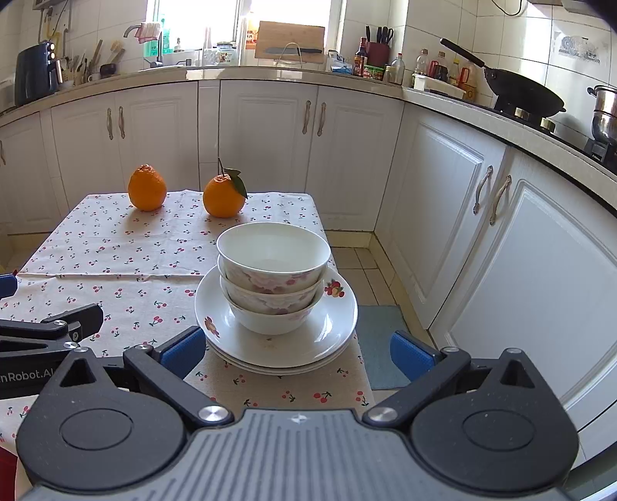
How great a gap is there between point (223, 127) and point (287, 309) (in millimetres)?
998

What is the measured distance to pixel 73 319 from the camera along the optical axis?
12.2cm

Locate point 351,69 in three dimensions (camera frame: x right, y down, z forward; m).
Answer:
(0.274, -1.009, 1.227)

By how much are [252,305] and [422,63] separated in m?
1.421

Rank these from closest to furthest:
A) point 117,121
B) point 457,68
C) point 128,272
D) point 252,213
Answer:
point 128,272
point 252,213
point 117,121
point 457,68

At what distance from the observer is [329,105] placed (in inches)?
39.40

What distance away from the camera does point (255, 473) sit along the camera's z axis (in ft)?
0.120

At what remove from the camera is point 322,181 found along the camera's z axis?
1216 millimetres

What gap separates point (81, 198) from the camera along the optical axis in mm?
1080

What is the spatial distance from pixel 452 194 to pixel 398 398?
0.870 m

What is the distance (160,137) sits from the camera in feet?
3.260

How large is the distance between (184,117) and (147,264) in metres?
0.836

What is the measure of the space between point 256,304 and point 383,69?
1.430 meters

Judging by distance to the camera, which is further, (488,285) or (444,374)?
(488,285)

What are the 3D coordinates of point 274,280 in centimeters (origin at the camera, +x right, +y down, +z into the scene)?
(-2.0, 1.3, 23.6)

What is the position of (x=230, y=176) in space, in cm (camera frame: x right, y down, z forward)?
(-11.9, -15.4, 47.8)

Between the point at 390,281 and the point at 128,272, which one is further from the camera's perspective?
the point at 390,281

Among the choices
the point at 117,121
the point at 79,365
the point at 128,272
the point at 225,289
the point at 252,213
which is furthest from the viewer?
the point at 117,121

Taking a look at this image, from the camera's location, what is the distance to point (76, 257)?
0.383 metres

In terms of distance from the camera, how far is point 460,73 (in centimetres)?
104.3

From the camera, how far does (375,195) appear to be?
127.7 centimetres

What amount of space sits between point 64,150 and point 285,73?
3.411ft

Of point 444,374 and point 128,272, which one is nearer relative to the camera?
point 444,374
